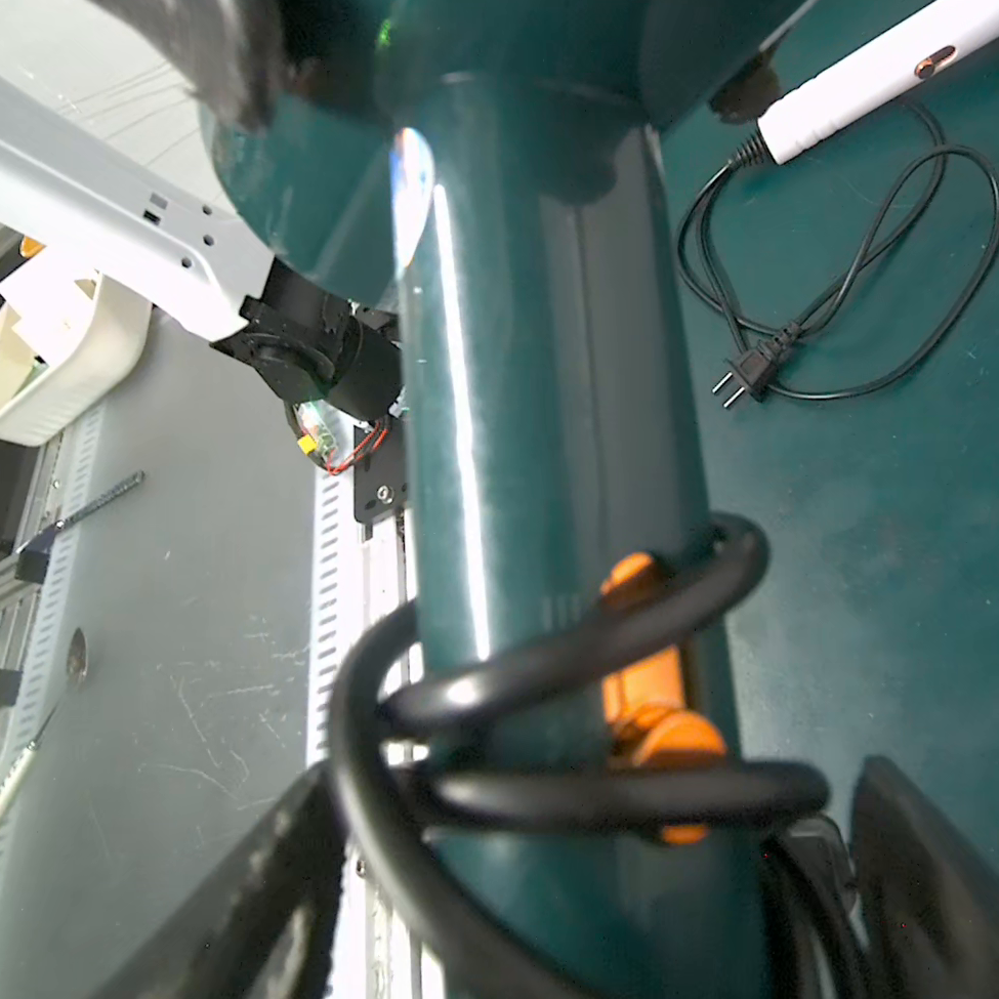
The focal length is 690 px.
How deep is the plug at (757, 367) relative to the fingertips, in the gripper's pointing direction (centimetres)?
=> Roughly 31.1 centimetres
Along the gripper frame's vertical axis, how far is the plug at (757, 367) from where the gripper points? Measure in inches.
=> Down: 2.8 inches
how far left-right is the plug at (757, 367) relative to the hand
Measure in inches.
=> Right: 3.9 inches
